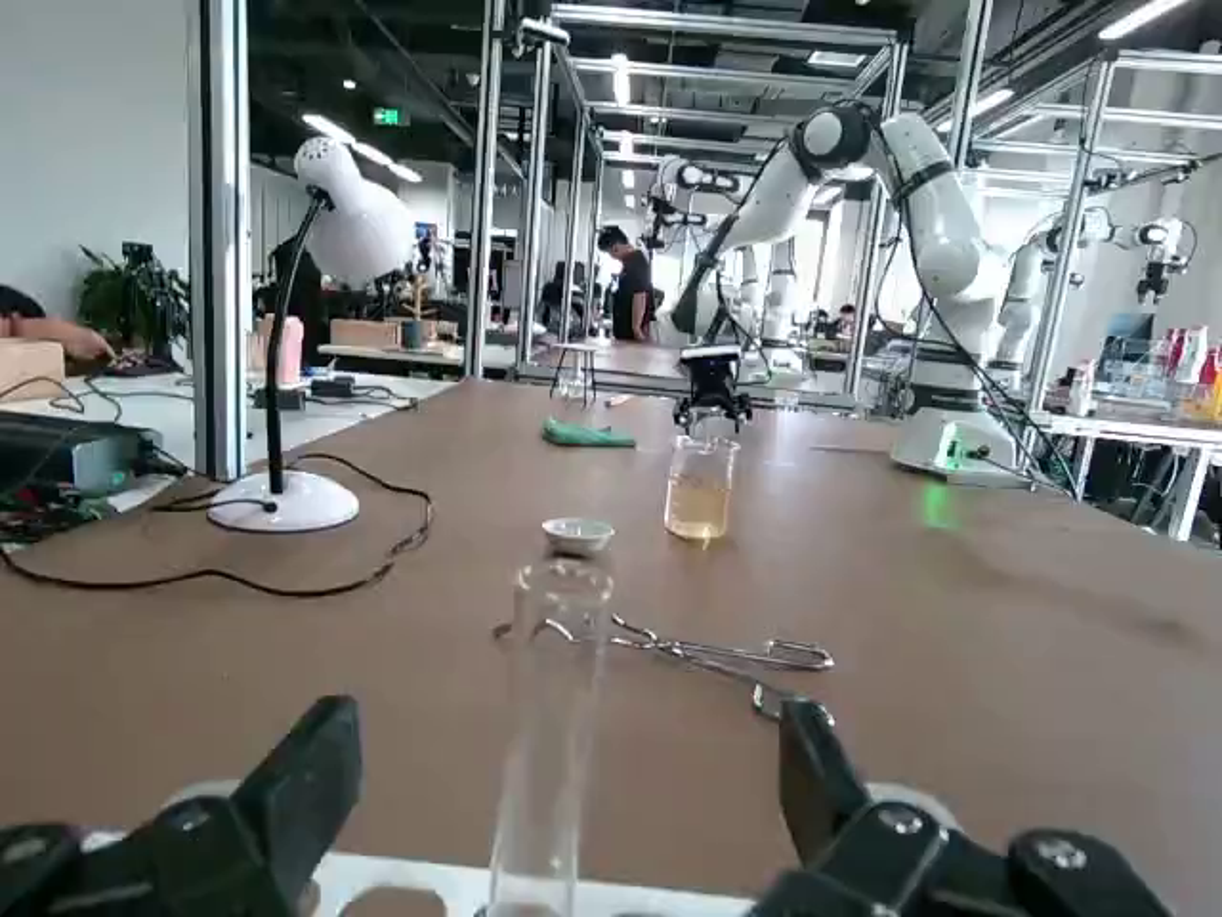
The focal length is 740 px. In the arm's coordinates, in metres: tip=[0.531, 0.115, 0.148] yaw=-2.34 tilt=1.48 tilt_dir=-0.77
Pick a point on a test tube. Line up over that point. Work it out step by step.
Test tube: at (562, 600)
Spot straight below the gripper: (575, 709)
Gap right in the picture ~ -0.004 m
Gap up in the picture ~ -0.003 m
Picture right, in the arm's axes = (cos(yaw), sin(yaw)) = (cos(-2.34), sin(-2.34)) = (-0.696, -0.718)
Picture up, in the arm's axes = (-sin(yaw), cos(yaw)) = (0.718, -0.696)
Move = gap right * picture right + gap up * picture up = -0.004 * (-0.696, -0.718) + (-0.003) * (0.718, -0.696) = (0.001, 0.005) m
Target = tip + move = (0.531, 0.115) + (0.001, 0.005) = (0.532, 0.120) m
Length of the move = sqrt(0.001**2 + 0.005**2) = 0.005 m
Lined up already (within 0.02 m)? 0.005 < 0.02, so yes
